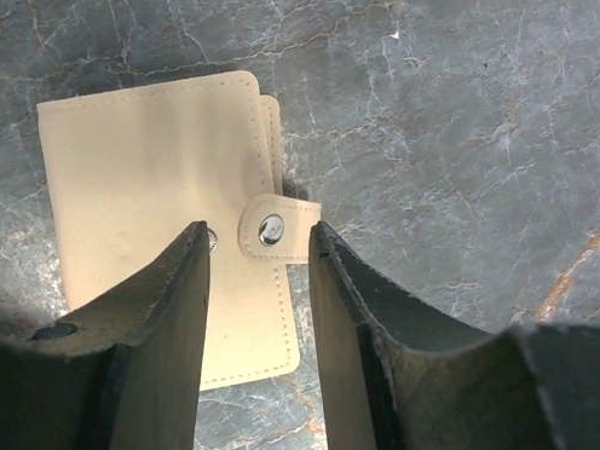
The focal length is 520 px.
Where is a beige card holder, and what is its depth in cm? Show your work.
Pixel: (162, 153)
Opposite edges: (60, 256), (318, 214)
Size in pixels = √((318 - 60)² + (256 - 214)²) = 261 px
Physical size ≈ 8.6 cm
Depth = focal length × physical size / size in pixels = 520 × 8.6 / 261 = 17.1 cm
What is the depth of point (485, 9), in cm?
19.4
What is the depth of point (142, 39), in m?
0.178
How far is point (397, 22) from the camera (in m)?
0.190
